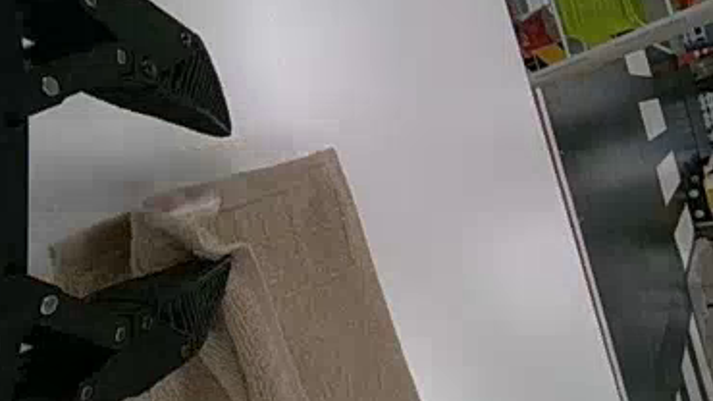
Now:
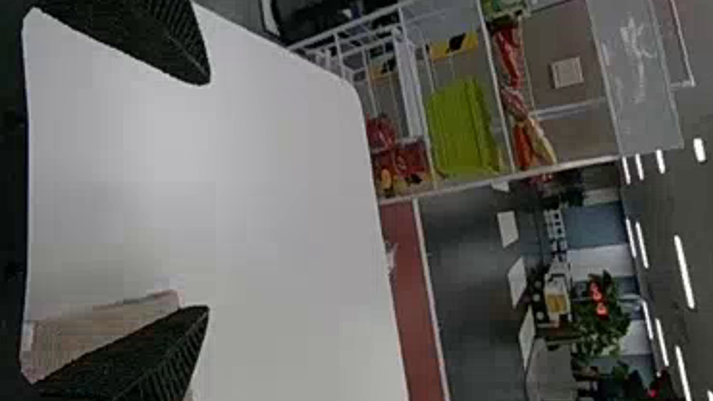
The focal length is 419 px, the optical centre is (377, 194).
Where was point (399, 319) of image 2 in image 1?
hidden
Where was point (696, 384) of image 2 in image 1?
out of view
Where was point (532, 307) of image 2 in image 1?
[689, 205]
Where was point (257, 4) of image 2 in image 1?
out of view
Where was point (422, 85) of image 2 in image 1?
out of view
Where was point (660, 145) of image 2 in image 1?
out of view
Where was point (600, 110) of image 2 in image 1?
out of view
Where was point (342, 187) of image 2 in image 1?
[474, 13]
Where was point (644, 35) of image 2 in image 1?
out of view
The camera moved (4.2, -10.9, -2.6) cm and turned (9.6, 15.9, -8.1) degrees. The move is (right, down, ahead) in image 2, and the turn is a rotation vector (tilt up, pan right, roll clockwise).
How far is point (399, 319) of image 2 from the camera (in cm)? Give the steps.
In image 1: hidden, so can't triangulate
Depth ~ 256.6 cm
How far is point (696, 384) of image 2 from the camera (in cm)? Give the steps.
In image 1: out of view, so can't triangulate
Depth ~ 750.9 cm
